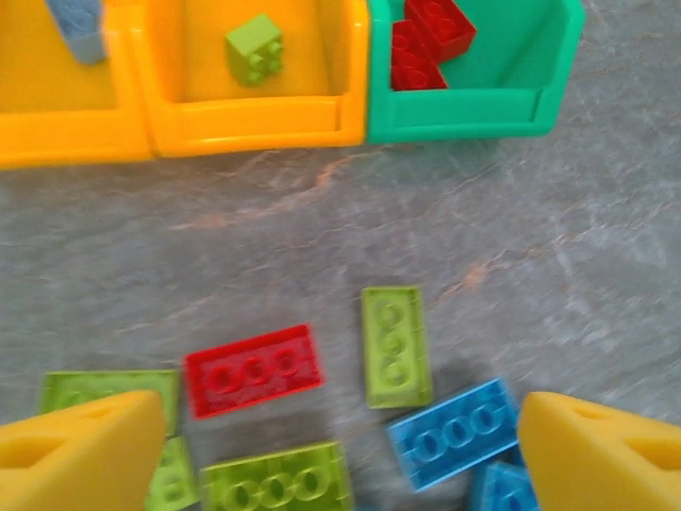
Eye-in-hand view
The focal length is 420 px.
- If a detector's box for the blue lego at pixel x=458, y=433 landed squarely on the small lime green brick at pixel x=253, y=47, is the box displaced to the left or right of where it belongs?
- left
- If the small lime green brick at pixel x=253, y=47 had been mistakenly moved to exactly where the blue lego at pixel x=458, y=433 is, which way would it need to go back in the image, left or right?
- left
